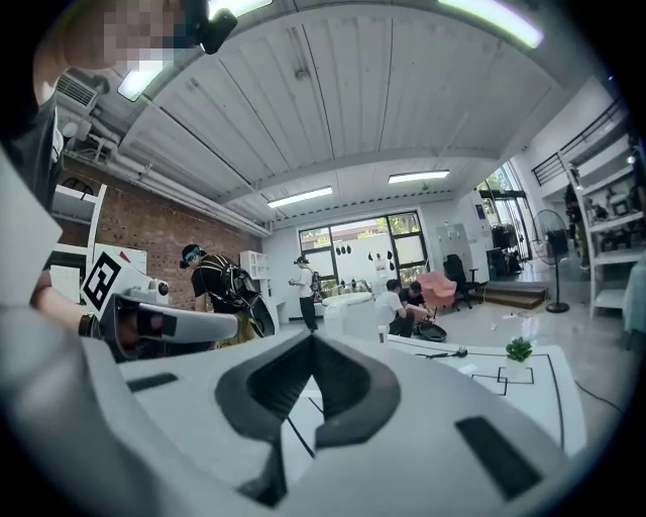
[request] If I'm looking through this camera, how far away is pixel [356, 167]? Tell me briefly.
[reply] The camera is separated from pixel [356, 167] by 7.0ft.
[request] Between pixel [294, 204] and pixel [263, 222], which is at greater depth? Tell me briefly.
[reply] Of pixel [294, 204] and pixel [263, 222], the one sitting further away is pixel [263, 222].
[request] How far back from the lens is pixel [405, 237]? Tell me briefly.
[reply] The camera is separated from pixel [405, 237] by 12.7ft.
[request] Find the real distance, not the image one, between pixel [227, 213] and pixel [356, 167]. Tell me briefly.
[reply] distance from pixel [227, 213] to pixel [356, 167] is roughly 8.1ft
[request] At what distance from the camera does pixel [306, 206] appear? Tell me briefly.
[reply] The camera sees pixel [306, 206] at a depth of 12.2ft.
